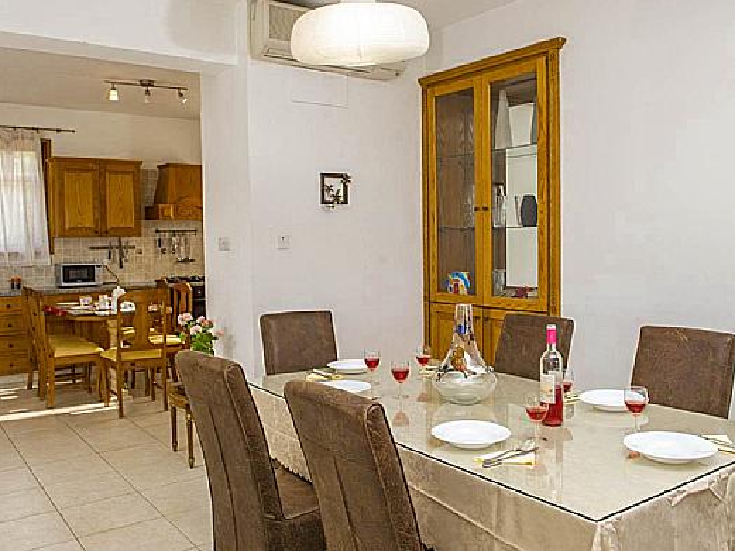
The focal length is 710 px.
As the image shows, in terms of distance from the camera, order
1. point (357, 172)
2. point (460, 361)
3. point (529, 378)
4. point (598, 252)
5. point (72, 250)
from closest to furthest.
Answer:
point (460, 361) < point (529, 378) < point (598, 252) < point (357, 172) < point (72, 250)

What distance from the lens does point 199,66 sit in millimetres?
4387

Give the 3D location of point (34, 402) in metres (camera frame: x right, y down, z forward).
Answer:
(-2.94, 1.12, 6.34)

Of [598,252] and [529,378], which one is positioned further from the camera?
[598,252]

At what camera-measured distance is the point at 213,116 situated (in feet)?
15.4

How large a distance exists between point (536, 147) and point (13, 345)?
546 centimetres

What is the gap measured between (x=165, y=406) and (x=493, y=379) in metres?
4.09

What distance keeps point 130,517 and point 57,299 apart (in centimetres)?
398

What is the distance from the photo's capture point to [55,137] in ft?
24.5

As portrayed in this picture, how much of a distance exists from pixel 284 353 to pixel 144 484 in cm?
138

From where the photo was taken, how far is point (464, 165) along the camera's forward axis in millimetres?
4696

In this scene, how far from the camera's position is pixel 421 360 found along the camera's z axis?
290 cm

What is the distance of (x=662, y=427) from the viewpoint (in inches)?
86.5

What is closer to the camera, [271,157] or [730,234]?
[730,234]

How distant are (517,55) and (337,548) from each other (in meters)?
3.25

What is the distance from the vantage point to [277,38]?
162 inches

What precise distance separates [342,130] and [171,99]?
316 centimetres

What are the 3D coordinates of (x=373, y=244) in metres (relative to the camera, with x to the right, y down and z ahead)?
(0.04, -0.21, 4.88)

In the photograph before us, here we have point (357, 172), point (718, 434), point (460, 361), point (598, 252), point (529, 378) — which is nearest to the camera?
point (718, 434)

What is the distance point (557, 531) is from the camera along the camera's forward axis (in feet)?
5.26

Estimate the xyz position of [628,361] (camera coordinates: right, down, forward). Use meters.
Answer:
(1.40, 0.46, 3.82)

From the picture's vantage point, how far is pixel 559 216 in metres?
4.14

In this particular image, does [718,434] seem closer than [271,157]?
Yes
